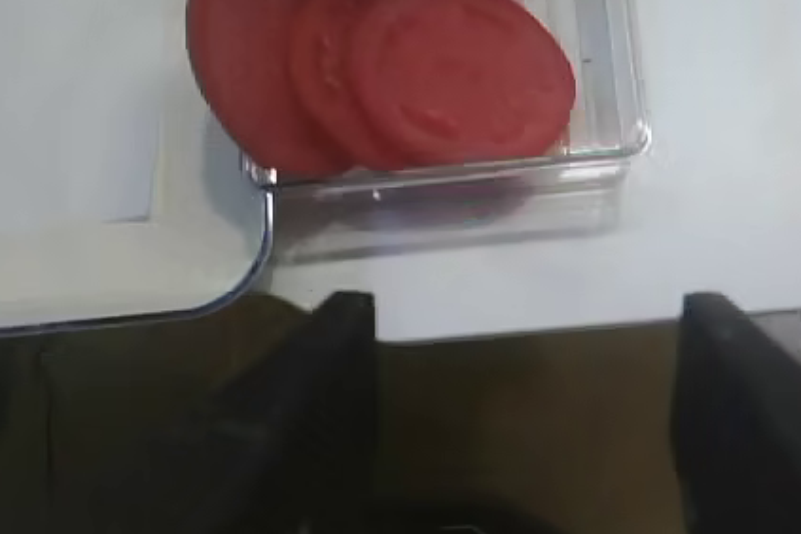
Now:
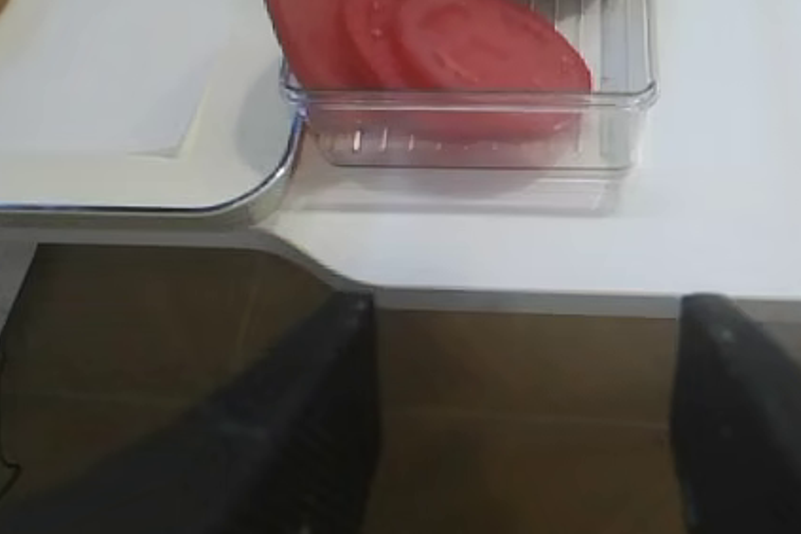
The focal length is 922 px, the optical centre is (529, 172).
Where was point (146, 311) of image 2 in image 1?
hidden
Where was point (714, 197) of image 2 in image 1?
[715, 196]
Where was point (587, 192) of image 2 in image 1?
[583, 206]
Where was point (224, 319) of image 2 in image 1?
hidden
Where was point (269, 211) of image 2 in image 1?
[261, 278]
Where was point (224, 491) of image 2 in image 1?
on the gripper
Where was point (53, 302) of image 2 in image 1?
hidden
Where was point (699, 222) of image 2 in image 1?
[702, 228]
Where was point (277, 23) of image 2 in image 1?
[224, 123]
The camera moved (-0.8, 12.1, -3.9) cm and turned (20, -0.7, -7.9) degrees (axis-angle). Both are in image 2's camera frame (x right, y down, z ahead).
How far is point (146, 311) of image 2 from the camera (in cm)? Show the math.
In image 1: hidden, so can't triangulate
Depth ≈ 122.9 cm
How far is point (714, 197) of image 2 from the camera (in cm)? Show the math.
In image 1: (715, 196)
Lens distortion: small
Without the rotation = (715, 196) rotated by (-20, 0.7, 7.9) degrees = (713, 564)
Disparity in y = 564 - 197 = 367 px
Pixels from centre = 564 - 172 = 392 px
Depth = (focal length · move down - pixels from centre · move ahead) / disparity = (922 · 12.1 - 392 · (-3.9)) / 367 = (11156.2 - (-1528.8)) / 367 = 12685 / 367 = 34.6 cm
